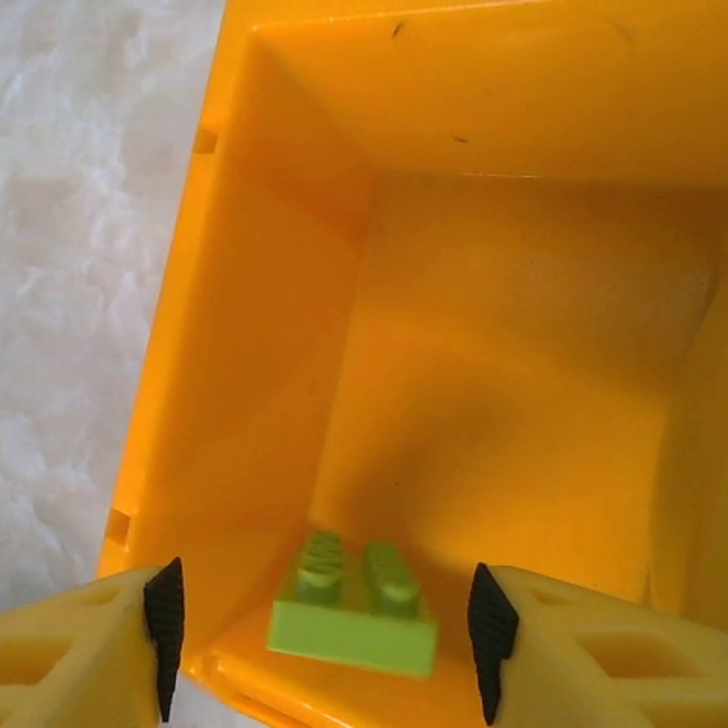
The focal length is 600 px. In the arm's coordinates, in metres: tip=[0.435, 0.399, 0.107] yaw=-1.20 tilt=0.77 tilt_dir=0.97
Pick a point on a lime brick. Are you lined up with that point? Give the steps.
Lime brick: pixel (349, 615)
Going straight down, the gripper lands at: (471, 537)
Error right in the picture ~ -0.006 m
Error up in the picture ~ -0.008 m
Picture right, in the arm's axes = (cos(yaw), sin(yaw)) = (cos(-1.20), sin(-1.20)) = (0.362, -0.932)
Picture up, in the arm's axes = (-sin(yaw), cos(yaw)) = (0.932, 0.362)
Move = error right * picture right + error up * picture up = -0.006 * (0.362, -0.932) + (-0.008) * (0.932, 0.362) = (-0.010, 0.003) m
Target = tip + move = (0.435, 0.399) + (-0.010, 0.003) = (0.425, 0.402) m
Length of the move = sqrt((-0.010)**2 + 0.003**2) = 0.010 m
Lined up (within 0.02 m)? 0.010 < 0.02, so yes
